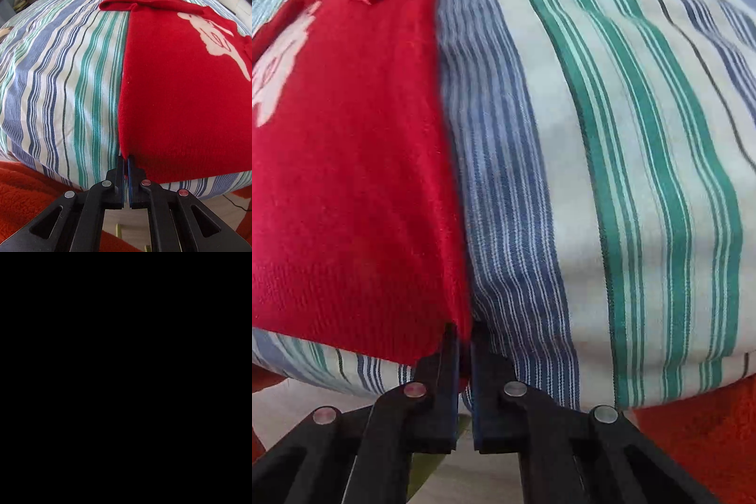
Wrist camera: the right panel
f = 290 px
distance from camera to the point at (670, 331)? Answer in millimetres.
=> 95 mm
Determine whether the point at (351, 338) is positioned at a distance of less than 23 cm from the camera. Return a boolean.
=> true
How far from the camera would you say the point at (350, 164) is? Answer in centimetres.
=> 11.7 cm
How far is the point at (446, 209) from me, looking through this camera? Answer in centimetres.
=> 10.8 cm
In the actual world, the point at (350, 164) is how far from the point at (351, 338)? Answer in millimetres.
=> 85 mm
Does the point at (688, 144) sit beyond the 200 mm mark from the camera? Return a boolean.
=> false
